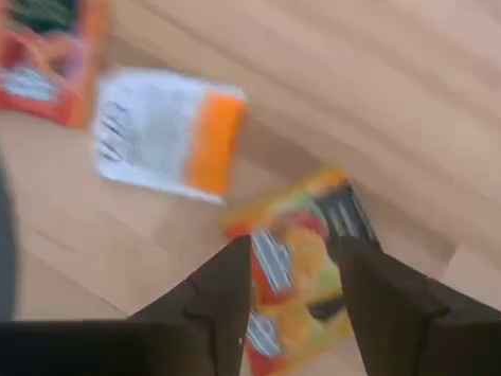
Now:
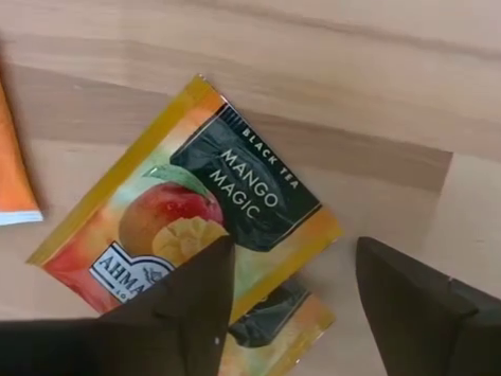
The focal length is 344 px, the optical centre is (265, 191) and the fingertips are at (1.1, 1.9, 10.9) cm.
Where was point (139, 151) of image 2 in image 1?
[293, 186]
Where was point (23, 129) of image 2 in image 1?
[237, 149]
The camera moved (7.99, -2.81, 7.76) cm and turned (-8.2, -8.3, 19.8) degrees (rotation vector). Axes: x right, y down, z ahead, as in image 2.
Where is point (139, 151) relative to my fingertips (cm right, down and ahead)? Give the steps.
In image 1: (293, 186)
Lens distortion: small
With the camera's turn undone = (293, 186) rotated by (8.2, 8.3, -19.8) degrees = (332, 118)
Disparity in x = 332 - 139 = 193 px
Pixels from centre = 332 - 265 = 67 px
Depth = (focal length * move right - pixels from centre * move ahead) / disparity = (344 * 7.99 - 67 * 7.76) / 193 = (2748.56 - 519.92) / 193 = 2228.64 / 193 = 11.5 cm
Right of the camera = (x - centre x) * depth / focal length = (139 - 265) * 11.5 / 344 = -4.2 cm
Down from the camera = (y - centre y) * depth / focal length = (151 - 191) * 11.5 / 344 = -1.3 cm
Offset = (right, down, depth) - fingertips = (-4.2, -1.3, 11.5) - (1.1, 1.9, 10.9) = (-5.3, -3.2, 0.6) cm
Would closing now pinch that exact spot? no
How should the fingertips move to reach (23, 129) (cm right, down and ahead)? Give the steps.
In image 1: (237, 149)
Lens distortion: small
With the camera's turn undone = (237, 149) rotated by (8.2, 8.3, -19.8) degrees = (264, 103)
Disparity in x = 264 - 23 = 241 px
Pixels from centre = 264 - 265 = -1 px
Depth = (focal length * move right - pixels from centre * move ahead) / disparity = (344 * 7.99 - (-1) * 7.76) / 241 = (2748.56 - (-7.76)) / 241 = 2756.32 / 241 = 11.4 cm
Right of the camera = (x - centre x) * depth / focal length = (23 - 265) * 11.4 / 344 = -8.0 cm
Down from the camera = (y - centre y) * depth / focal length = (129 - 191) * 11.4 / 344 = -2.1 cm
Offset = (right, down, depth) - fingertips = (-8.0, -2.1, 11.4) - (1.1, 1.9, 10.9) = (-9.1, -4.0, 0.5) cm
Would closing now pinch that exact spot? no
